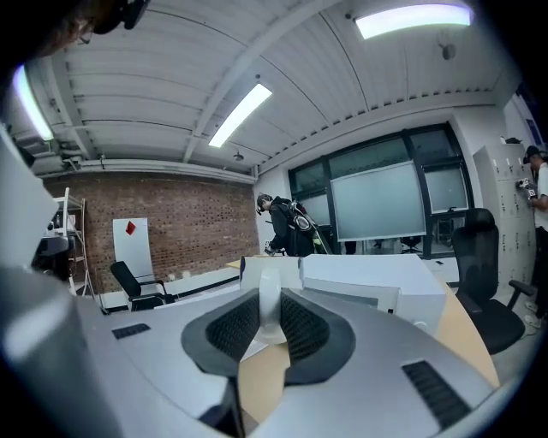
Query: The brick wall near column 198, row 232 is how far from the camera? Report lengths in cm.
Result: Approx. 261.7cm.
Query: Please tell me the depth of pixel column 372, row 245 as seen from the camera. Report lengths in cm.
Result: Approx. 210.4cm.
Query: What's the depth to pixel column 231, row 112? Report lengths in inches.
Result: Approx. 48.1in.
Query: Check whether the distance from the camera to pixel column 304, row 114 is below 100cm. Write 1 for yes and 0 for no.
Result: 0
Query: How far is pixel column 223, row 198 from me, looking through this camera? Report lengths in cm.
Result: Approx. 311.2cm.
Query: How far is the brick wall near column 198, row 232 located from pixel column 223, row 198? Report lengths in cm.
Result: Approx. 104.1cm.
